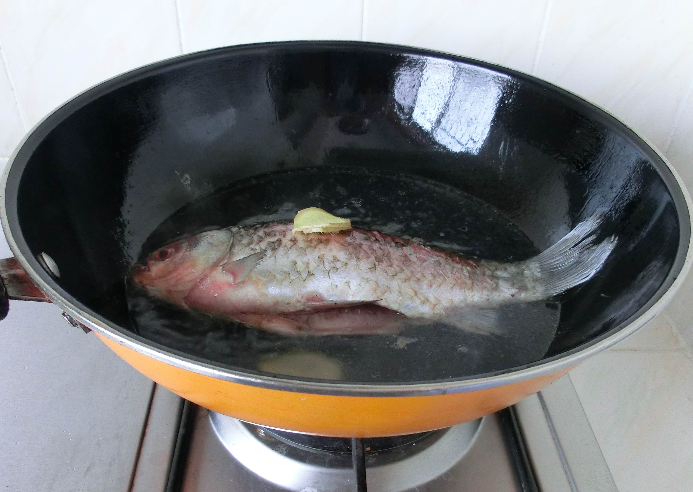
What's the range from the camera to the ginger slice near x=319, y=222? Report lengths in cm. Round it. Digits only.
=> 31
